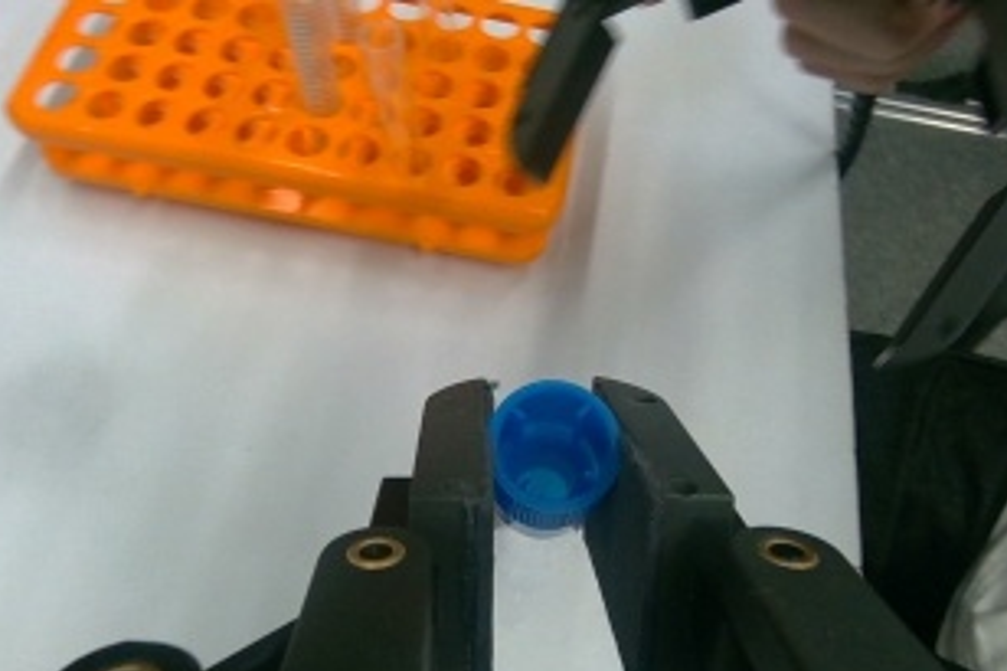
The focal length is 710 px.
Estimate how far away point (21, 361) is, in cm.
30.5
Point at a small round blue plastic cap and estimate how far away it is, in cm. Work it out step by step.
Location: (554, 453)
Edges: (555, 381), (555, 528)
Apparent size = 528 - 381 = 147 px
Real size ≈ 1.9 cm
Depth = focal length · real size / apparent size = 710 · 1.9 / 147 = 9.2 cm
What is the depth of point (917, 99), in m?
1.247
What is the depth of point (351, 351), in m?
0.314
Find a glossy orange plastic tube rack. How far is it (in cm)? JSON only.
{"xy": [302, 139], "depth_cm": 30.5}
